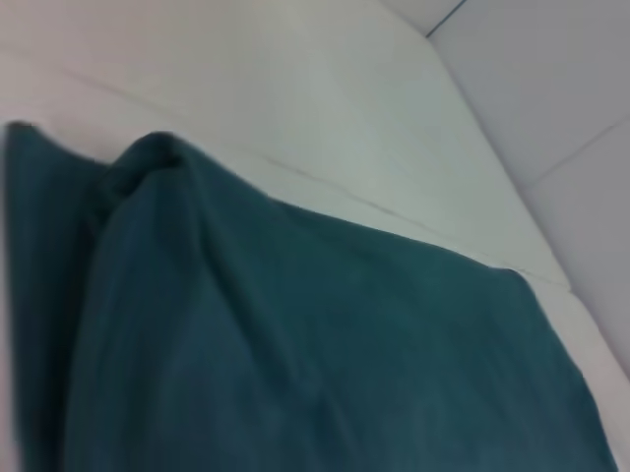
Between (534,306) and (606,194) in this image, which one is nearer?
(534,306)

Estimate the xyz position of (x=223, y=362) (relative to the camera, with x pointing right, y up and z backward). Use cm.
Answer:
(-4.0, -5.8, -28.4)

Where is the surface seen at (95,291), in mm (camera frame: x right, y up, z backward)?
(-86, -21, -243)

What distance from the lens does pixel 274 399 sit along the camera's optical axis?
30.0 cm

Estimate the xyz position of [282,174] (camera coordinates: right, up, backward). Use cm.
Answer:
(-2.0, 5.0, -45.9)

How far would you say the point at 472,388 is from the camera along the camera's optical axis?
466 millimetres

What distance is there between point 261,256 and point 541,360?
336 millimetres

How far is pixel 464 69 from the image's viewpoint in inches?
42.95

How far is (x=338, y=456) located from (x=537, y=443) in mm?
237

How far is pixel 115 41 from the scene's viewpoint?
402 mm

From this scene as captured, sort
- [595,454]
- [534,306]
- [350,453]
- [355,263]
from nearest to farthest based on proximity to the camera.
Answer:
1. [350,453]
2. [355,263]
3. [595,454]
4. [534,306]

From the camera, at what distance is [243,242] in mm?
352

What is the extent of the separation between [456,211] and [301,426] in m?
0.452

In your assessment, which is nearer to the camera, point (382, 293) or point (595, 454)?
point (382, 293)

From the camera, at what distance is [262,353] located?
0.309 meters

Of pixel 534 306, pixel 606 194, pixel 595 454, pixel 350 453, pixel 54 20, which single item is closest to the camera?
pixel 350 453

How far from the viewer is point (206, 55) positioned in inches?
19.02

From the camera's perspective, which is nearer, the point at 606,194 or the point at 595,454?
the point at 595,454

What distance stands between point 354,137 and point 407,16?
0.589 metres

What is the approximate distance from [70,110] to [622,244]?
2.557 feet

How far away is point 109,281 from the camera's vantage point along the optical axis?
24.7cm

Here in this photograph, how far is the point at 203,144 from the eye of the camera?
405 millimetres

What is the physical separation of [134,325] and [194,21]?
0.335 meters
